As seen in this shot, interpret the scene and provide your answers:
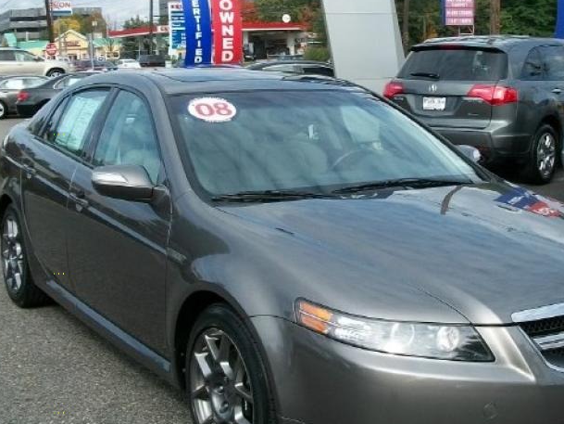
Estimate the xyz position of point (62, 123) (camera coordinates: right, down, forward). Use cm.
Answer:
(-129, -52, 534)

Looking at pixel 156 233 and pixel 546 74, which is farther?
pixel 546 74

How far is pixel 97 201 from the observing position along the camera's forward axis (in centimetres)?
436

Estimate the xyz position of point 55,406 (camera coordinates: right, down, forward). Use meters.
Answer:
(-1.02, 0.88, 4.17)

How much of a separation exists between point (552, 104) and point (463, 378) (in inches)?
332

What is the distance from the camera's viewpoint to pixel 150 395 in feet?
13.9

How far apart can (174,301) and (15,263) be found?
2555mm

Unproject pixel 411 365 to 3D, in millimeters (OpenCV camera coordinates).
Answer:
(400, 470, 2763)

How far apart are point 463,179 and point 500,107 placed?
600 cm

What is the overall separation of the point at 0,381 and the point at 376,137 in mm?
2200

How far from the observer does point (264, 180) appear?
388 centimetres

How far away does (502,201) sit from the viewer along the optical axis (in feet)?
12.8

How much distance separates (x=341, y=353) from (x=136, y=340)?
4.87 feet

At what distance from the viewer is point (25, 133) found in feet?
19.4

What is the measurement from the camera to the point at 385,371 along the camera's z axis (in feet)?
9.06

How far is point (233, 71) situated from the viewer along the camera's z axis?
4847mm

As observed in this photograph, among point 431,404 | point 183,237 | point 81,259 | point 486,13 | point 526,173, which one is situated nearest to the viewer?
point 431,404

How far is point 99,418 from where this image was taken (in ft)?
13.1

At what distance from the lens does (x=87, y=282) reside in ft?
14.9

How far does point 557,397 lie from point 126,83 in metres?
2.81

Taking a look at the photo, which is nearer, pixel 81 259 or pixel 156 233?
pixel 156 233

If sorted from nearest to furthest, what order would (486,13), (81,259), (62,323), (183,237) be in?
1. (183,237)
2. (81,259)
3. (62,323)
4. (486,13)

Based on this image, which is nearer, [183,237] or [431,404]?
[431,404]
